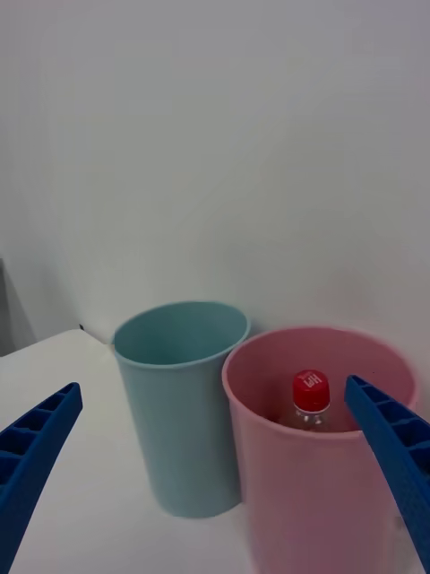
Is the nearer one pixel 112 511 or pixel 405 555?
pixel 405 555

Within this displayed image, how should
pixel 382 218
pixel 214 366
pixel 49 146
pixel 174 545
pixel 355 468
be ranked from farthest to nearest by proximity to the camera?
1. pixel 49 146
2. pixel 174 545
3. pixel 214 366
4. pixel 382 218
5. pixel 355 468

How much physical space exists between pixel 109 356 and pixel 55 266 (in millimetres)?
347

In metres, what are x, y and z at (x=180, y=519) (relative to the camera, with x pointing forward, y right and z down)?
(0.430, -0.038, 0.283)

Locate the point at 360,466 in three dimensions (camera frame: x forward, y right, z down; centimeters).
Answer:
(25.5, 10.9, 12.9)

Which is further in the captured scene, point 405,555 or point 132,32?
point 132,32

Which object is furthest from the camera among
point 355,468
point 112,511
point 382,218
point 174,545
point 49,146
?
point 49,146

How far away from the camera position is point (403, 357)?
12.26 inches

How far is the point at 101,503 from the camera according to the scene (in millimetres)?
463

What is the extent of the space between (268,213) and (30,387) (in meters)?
0.635

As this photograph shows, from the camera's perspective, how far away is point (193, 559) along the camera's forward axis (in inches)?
15.17

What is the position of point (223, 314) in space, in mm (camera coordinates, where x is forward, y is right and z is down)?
(472, 16, 33)

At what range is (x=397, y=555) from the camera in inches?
14.50

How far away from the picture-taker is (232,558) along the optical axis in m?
0.382

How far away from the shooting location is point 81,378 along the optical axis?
75.7 centimetres

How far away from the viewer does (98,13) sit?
1.685ft

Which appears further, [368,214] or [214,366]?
[214,366]

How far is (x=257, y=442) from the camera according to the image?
279mm

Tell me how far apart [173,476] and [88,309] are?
602 mm

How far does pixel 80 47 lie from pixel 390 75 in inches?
20.47

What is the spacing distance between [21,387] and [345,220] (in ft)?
2.382

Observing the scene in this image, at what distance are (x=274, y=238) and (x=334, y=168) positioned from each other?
104 mm

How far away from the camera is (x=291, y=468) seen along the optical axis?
0.874 ft
